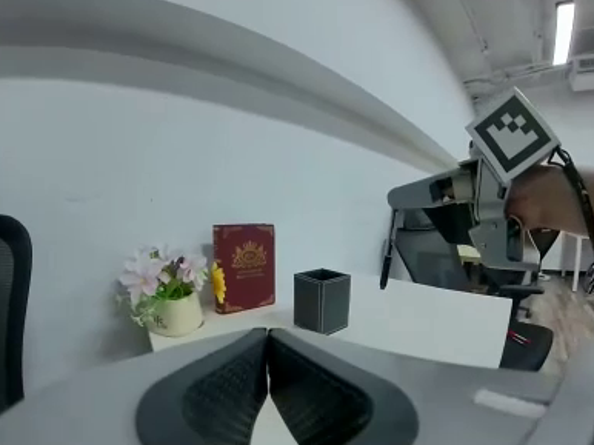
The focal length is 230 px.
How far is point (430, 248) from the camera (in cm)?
113.8
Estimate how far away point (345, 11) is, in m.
0.761
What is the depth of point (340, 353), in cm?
8.1
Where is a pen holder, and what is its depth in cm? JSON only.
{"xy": [320, 297], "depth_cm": 42.6}
